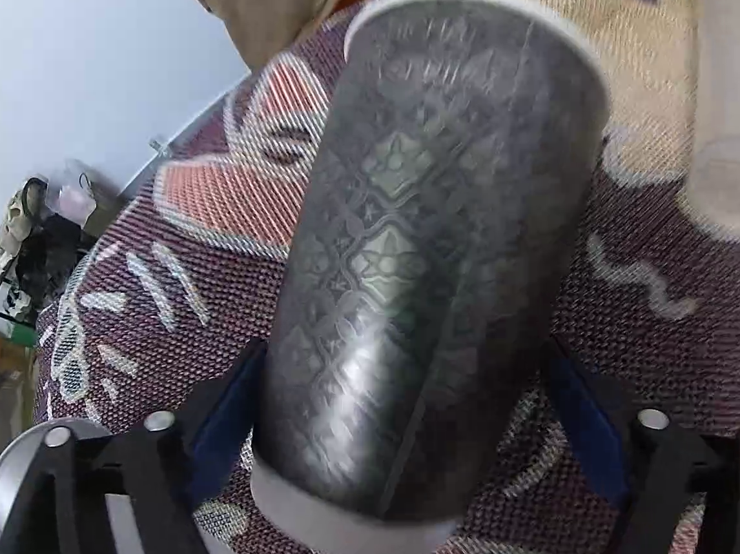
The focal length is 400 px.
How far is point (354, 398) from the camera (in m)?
0.074
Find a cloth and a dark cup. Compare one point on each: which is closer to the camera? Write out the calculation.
Cloth: at (566, 526), depth ≈ 9.9 cm
Dark cup: at (431, 247), depth ≈ 7.9 cm
Depths: 7.9 < 9.9
Closer to the camera: dark cup
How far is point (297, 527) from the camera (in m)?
0.074
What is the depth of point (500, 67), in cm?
7.8
